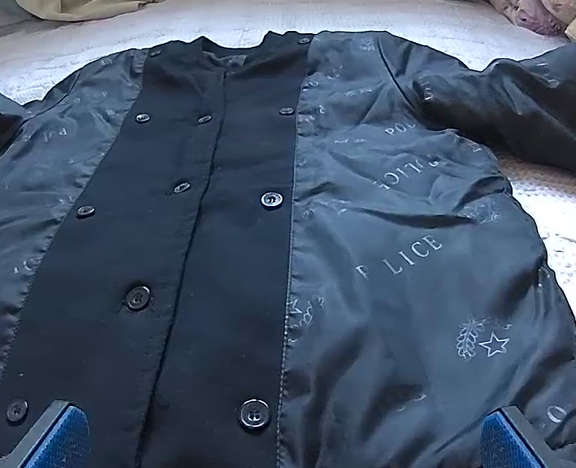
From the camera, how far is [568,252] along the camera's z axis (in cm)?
28.4

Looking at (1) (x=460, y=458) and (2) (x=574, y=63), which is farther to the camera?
(2) (x=574, y=63)

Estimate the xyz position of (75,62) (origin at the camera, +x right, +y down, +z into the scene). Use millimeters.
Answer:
(-349, -292, 682)

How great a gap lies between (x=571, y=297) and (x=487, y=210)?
0.262 ft

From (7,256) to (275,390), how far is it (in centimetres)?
22.5

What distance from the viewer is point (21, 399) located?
0.215m

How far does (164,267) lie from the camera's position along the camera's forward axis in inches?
11.00

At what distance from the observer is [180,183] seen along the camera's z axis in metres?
0.360

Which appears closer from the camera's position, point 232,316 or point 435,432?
point 435,432

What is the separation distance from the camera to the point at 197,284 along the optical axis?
0.869ft

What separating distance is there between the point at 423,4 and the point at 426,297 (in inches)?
28.76

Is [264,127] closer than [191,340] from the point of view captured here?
No

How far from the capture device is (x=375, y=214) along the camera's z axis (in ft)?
0.963

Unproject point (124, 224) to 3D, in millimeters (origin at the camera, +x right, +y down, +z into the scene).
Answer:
(-116, -8, 320)

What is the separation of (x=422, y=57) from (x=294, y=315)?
372 millimetres

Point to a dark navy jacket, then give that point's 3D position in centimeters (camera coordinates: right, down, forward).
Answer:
(227, 251), at (-3.7, 1.1, 28.6)

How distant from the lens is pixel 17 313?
258 mm

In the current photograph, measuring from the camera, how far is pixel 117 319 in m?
0.250
